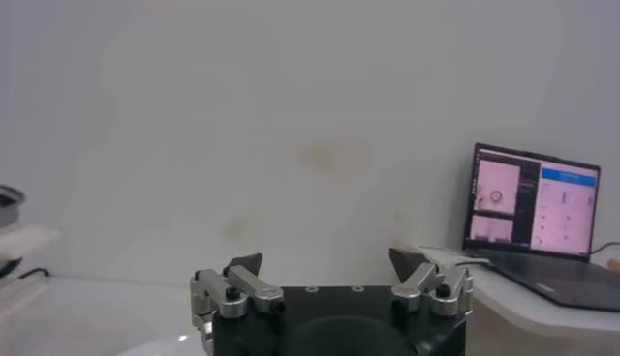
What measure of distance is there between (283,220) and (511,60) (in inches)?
26.61

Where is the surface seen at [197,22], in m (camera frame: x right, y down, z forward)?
(-0.232, -0.325, 0.638)

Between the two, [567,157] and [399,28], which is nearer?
[399,28]

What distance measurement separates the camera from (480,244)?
750 millimetres

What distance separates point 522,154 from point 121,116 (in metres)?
0.92

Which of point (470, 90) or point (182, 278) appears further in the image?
point (470, 90)

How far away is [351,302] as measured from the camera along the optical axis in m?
0.15

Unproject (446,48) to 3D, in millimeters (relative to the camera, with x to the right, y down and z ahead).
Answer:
(311, -314, 737)

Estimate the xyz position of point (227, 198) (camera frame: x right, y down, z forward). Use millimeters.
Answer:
(-182, 32, 683)

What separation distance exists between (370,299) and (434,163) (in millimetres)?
671

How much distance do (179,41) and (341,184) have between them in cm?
44.9

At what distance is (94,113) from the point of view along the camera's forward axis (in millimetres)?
641

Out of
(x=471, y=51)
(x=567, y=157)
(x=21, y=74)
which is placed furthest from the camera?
(x=567, y=157)

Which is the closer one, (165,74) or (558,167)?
(165,74)

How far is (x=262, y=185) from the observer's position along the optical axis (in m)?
0.69

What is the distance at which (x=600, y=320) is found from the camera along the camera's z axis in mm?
463

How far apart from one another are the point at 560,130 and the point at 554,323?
60.6 cm

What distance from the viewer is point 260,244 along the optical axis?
2.318 ft

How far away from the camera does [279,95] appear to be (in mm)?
681

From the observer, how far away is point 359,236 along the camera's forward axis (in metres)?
0.75

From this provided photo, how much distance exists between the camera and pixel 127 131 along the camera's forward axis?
0.64 m

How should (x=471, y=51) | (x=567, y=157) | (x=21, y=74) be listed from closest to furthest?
(x=21, y=74)
(x=471, y=51)
(x=567, y=157)

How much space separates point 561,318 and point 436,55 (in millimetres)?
570
